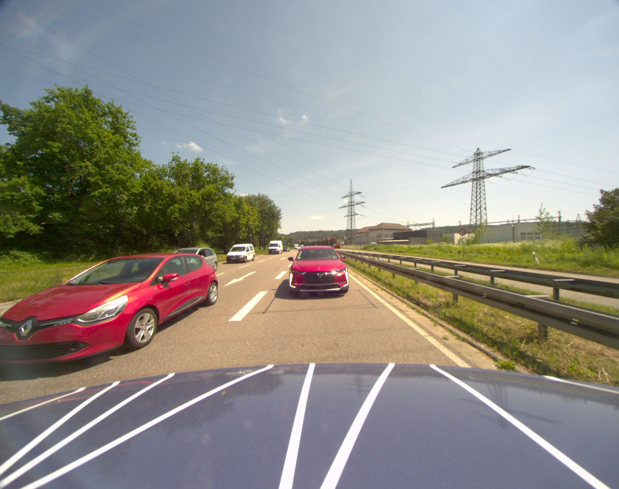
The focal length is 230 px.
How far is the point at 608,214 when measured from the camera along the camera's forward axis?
18.8 metres

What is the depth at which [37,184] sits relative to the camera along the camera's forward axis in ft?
54.1

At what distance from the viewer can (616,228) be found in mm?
18472

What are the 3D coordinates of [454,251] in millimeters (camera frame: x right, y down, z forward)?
(19768, 997, 31702)

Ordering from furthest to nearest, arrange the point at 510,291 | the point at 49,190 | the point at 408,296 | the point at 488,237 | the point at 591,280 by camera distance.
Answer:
the point at 488,237 → the point at 49,190 → the point at 591,280 → the point at 510,291 → the point at 408,296

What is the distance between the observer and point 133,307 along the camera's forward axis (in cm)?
362

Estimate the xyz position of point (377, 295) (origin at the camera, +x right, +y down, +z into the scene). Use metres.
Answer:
(2.18, 1.62, 7.44)

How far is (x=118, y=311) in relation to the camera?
3.44 meters

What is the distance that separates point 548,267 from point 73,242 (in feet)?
116

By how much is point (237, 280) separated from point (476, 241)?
118 ft

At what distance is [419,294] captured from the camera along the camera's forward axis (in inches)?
267

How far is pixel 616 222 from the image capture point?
58.8ft

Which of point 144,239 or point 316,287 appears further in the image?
point 144,239

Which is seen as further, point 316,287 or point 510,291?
point 510,291

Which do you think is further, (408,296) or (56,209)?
(56,209)

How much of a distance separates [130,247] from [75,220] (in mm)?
11438

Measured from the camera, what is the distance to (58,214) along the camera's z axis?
1731 cm

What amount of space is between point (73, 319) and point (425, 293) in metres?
7.33

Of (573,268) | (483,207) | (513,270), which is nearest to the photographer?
(573,268)

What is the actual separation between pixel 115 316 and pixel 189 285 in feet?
6.22

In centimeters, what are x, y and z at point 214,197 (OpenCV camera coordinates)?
(-906, -447, 2247)

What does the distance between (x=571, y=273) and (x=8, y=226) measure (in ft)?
113

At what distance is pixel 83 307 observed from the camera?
334 centimetres
